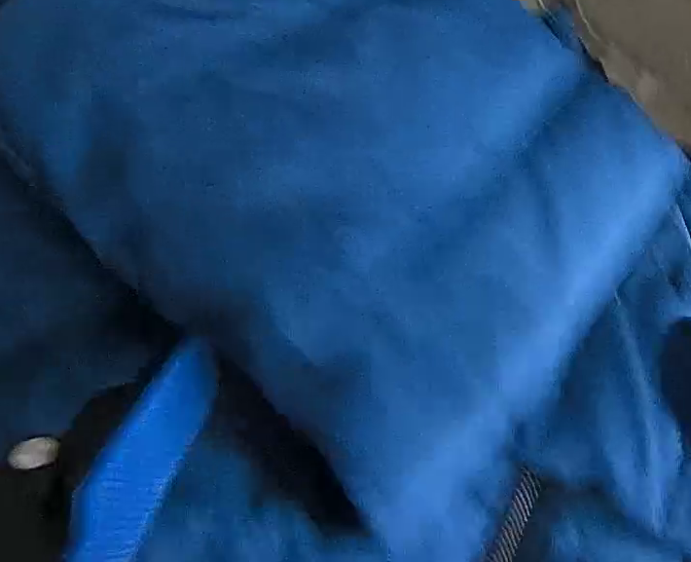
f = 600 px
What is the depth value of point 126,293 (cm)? Estimated at 11.4 cm.
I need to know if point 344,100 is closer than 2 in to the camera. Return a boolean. False
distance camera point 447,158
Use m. The depth is 0.128 m.
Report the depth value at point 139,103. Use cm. Roughly 10.8 cm.
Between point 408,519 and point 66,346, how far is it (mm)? I'd say 71 mm.
